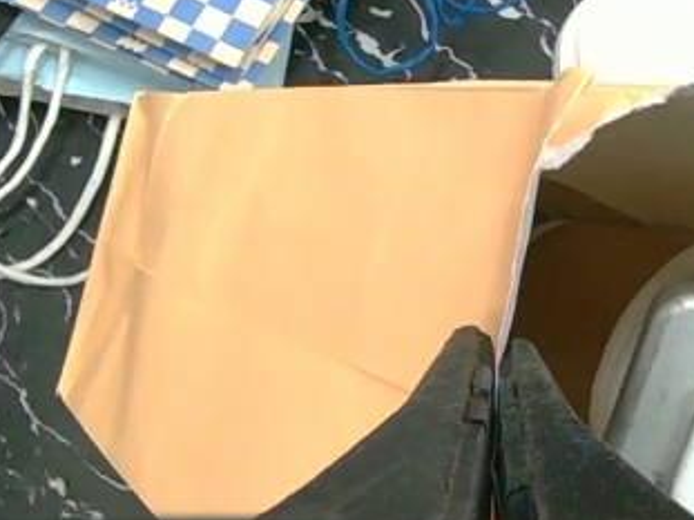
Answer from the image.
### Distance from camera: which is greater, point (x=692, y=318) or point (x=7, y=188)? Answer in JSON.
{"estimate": "point (x=7, y=188)"}

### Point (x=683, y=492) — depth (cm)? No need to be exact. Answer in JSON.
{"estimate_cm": 13}

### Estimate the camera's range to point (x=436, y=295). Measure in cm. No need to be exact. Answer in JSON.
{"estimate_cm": 15}

